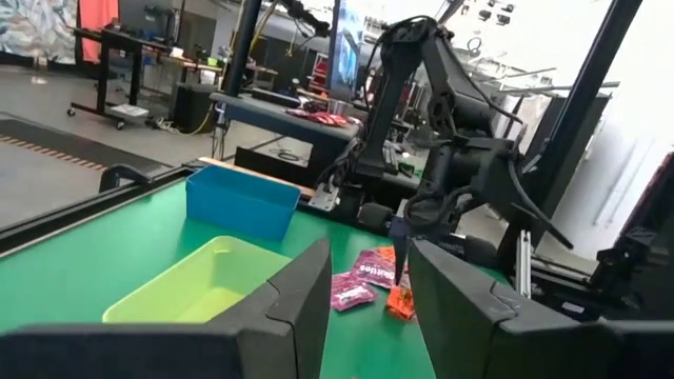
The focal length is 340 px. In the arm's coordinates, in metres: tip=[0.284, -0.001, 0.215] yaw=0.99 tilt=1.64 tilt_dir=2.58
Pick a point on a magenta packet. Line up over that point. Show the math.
Magenta packet: at (352, 293)
Going straight down, the gripper lands: below the picture
Offset right in the picture ≈ 0.071 m
Offset up in the picture ≈ 0.333 m
Picture right, in the arm's axes = (cos(yaw), sin(yaw)) = (cos(0.99), sin(0.99)) = (0.549, 0.836)
Picture up, in the arm's axes = (-sin(yaw), cos(yaw)) = (-0.836, 0.549)
Move = offset right × picture right + offset up × picture up = 0.071 × (0.549, 0.836) + 0.333 × (-0.836, 0.549) = (-0.239, 0.242) m
Goal = tip + move = (0.284, -0.001) + (-0.239, 0.242) = (0.045, 0.241) m
Distance to move = √((-0.239)² + 0.242²) = 0.340 m
Lined up already (within 0.02 m)? 0.340 ≥ 0.02, so no
